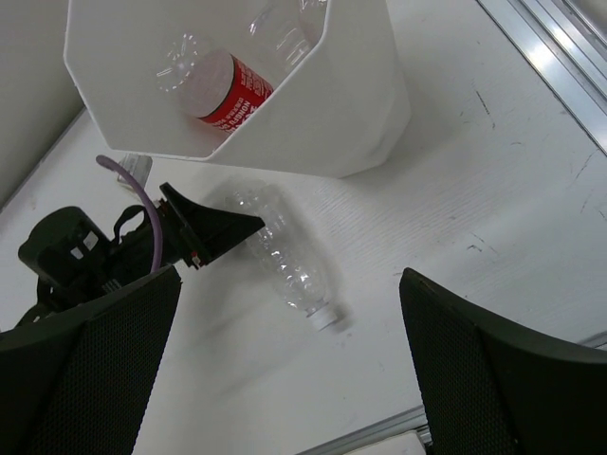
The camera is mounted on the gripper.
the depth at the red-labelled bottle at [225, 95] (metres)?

Roughly 0.305 metres

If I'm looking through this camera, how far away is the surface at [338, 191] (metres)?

Roughly 0.475 metres

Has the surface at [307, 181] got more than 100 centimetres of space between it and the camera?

No

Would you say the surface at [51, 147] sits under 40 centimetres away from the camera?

No

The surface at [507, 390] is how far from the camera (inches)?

Roughly 2.8 inches

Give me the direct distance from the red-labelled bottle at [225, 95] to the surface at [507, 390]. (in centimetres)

Roughly 29.5 centimetres

